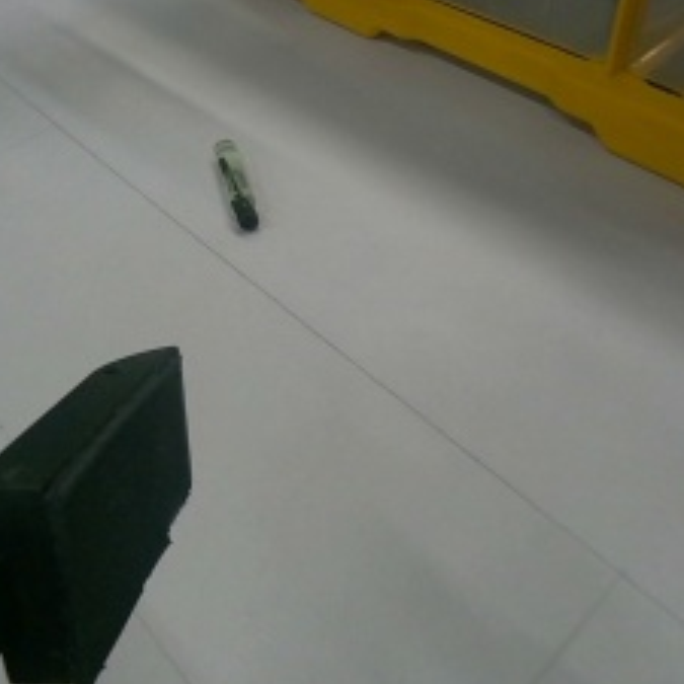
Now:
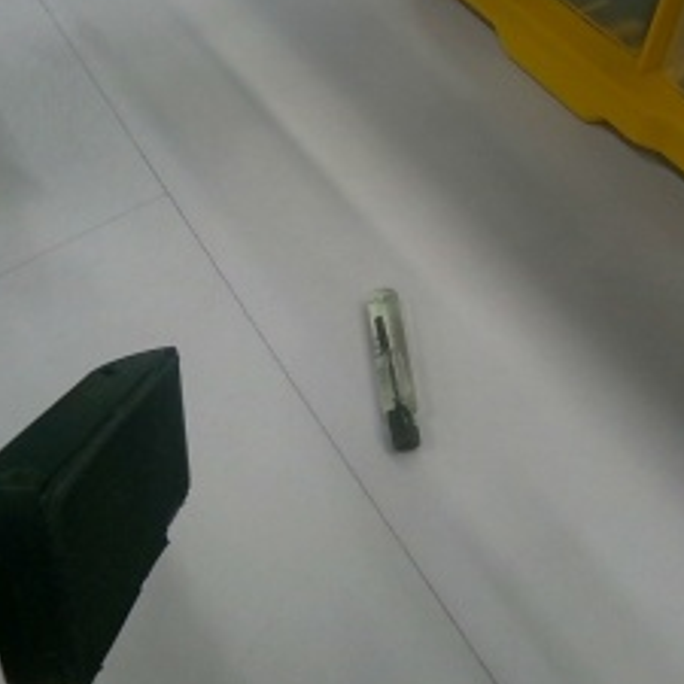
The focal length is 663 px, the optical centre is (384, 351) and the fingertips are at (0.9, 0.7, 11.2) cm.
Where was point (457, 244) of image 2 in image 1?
[281, 117]
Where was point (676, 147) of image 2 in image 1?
[430, 31]
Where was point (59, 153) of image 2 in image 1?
out of view
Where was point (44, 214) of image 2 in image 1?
out of view
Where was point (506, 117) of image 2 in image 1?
[312, 46]
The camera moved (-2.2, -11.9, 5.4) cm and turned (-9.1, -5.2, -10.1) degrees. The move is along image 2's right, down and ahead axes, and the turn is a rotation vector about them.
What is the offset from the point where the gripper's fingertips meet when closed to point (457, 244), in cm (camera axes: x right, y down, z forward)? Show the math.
In image 1: (281, 117)
Lens distortion: small
Corrected for the turn = (281, 117) rotated by (9.1, 5.2, 10.1) degrees = (391, -17)
Shift in y = -17 - 244 = -261 px
Pixels from centre = -17 - 351 = -368 px
Depth = (focal length * move down - pixels from centre * move ahead) / shift = (663 * (-11.9) - (-368) * 5.4) / (-261) = (-7889.7 - (-1987.2)) / (-261) = -5902.5 / (-261) = 22.6 cm
Right of the camera = (x - centre x) * depth / focal length = (457 - 384) * 22.6 / 663 = 2.5 cm
Down from the camera = (y - centre y) * depth / focal length = (244 - 351) * 22.6 / 663 = -3.6 cm
Offset = (right, down, depth) - fingertips = (2.5, -3.6, 22.6) - (0.9, 0.7, 11.2) = (1.6, -4.3, 11.4) cm
Between the fingers? no
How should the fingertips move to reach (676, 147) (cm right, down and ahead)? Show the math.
In image 1: (430, 31)
Lens distortion: small
Corrected for the turn = (430, 31) rotated by (9.1, 5.2, 10.1) degrees = (570, -96)
Shift in y = -96 - 147 = -243 px
Pixels from centre = -96 - 351 = -447 px
Depth = (focal length * move down - pixels from centre * move ahead) / shift = (663 * (-11.9) - (-447) * 5.4) / (-243) = (-7889.7 - (-2413.8)) / (-243) = -5475.9 / (-243) = 22.5 cm
Right of the camera = (x - centre x) * depth / focal length = (676 - 384) * 22.5 / 663 = 9.9 cm
Down from the camera = (y - centre y) * depth / focal length = (147 - 351) * 22.5 / 663 = -6.9 cm
Offset = (right, down, depth) - fingertips = (9.9, -6.9, 22.5) - (0.9, 0.7, 11.2) = (9.0, -7.6, 11.3) cm
Between the fingers? no
